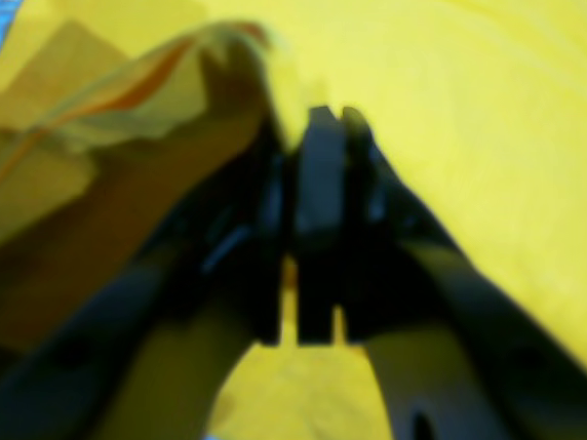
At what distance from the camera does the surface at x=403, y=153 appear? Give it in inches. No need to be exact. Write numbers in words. Ten inches
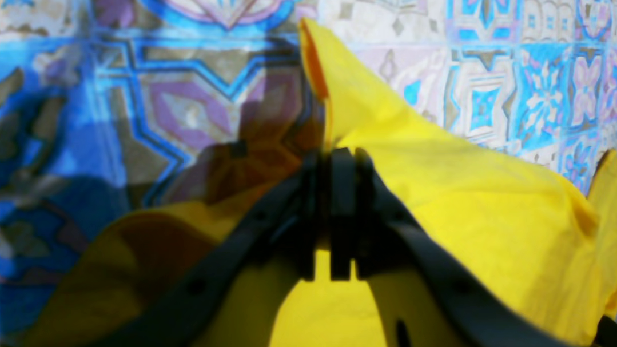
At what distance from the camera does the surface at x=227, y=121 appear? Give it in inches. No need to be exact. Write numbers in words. Five inches
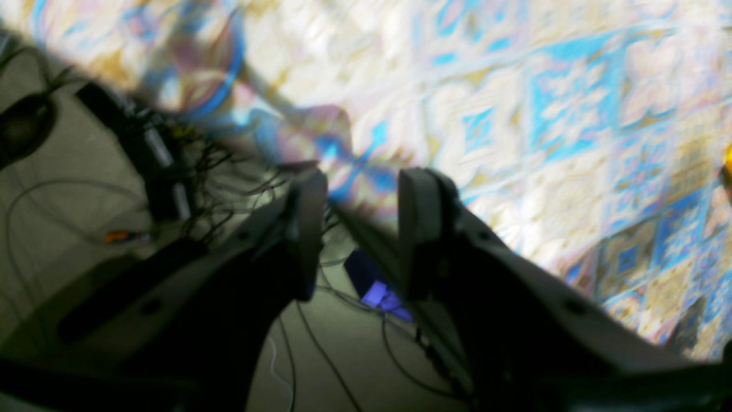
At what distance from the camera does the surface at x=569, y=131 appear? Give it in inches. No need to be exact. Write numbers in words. Ten inches
